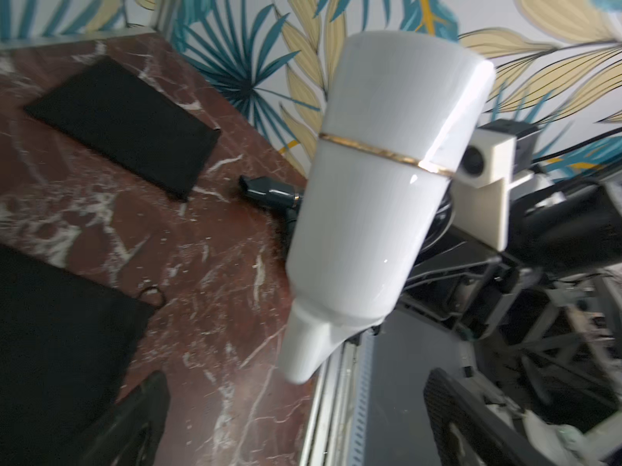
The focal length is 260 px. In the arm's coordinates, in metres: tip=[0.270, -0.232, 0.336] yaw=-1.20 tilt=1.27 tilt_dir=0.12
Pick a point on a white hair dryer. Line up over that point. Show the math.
White hair dryer: at (412, 84)
Where the gripper would land: (113, 441)
Gap right in the image ≈ -0.012 m (measured in the arm's xy plane; from this camera angle, the point appears right of the landing spot)
Gap up in the image ≈ 0.069 m
Image right, in the arm's axes = (cos(yaw), sin(yaw)) = (cos(-1.20), sin(-1.20)) = (0.362, -0.932)
Image up, in the arm's axes = (-sin(yaw), cos(yaw)) = (0.932, 0.362)
Move = gap right · image right + gap up · image up = -0.012 · (0.362, -0.932) + 0.069 · (0.932, 0.362) = (0.060, 0.036) m
New position = tip + move = (0.270, -0.232) + (0.060, 0.036) = (0.330, -0.196) m
Distance to move = √(0.060² + 0.036²) = 0.070 m
Lined up to begin with (within 0.02 m)? 0.070 ≥ 0.02, so no
